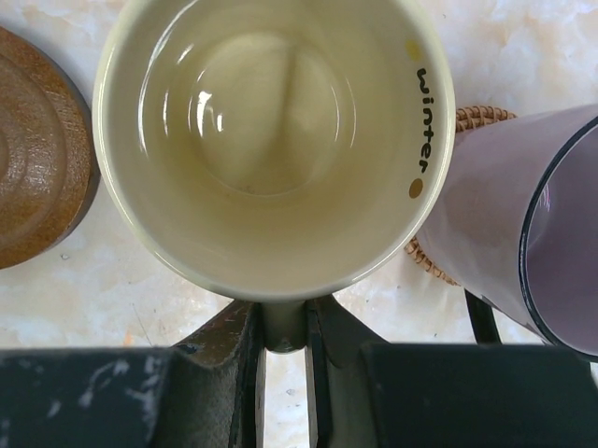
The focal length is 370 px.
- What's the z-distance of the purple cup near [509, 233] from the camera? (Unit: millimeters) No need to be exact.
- 114 millimeters
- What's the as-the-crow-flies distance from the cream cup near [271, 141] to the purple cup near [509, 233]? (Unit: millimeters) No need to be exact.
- 88 millimeters
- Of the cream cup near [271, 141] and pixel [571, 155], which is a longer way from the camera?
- Pixel [571, 155]
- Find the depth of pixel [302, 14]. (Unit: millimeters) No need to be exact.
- 112 millimeters
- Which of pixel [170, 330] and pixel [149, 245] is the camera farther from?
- Pixel [170, 330]
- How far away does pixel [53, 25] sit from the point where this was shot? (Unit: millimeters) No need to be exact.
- 157 millimeters
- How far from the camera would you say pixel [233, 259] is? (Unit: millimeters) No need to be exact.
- 105 millimeters
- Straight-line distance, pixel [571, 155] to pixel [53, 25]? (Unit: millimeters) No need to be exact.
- 242 millimeters
